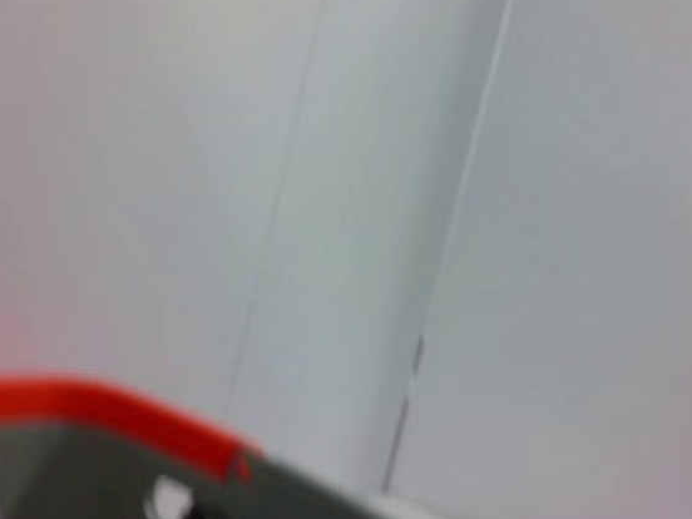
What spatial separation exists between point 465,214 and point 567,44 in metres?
0.24

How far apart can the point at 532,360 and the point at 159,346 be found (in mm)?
530

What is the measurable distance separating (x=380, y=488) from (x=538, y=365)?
0.26m

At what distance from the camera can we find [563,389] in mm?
927

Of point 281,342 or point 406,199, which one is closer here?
point 281,342

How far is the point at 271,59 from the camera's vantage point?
1.970 ft

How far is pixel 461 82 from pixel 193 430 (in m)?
0.62

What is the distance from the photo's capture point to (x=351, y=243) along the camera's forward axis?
2.576ft

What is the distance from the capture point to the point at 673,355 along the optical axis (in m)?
0.88

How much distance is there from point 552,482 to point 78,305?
649 mm

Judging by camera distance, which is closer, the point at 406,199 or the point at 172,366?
the point at 172,366

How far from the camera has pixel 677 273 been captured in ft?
2.91

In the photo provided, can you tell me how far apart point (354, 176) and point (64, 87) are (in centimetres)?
35.9

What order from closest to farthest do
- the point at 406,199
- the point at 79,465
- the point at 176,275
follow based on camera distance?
1. the point at 79,465
2. the point at 176,275
3. the point at 406,199

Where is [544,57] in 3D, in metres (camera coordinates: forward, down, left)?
(0.964, -0.253, -0.247)

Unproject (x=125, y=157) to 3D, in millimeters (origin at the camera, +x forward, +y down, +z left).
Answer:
(494, -66, 143)

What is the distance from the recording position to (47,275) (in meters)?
0.46

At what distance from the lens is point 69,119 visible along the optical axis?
1.481 feet

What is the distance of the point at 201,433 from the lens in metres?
0.44

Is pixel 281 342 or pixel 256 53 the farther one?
pixel 281 342

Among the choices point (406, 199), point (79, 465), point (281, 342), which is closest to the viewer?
point (79, 465)

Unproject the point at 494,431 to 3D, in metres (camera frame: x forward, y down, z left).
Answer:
(0.957, 0.215, -0.184)

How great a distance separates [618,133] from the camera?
36.35 inches
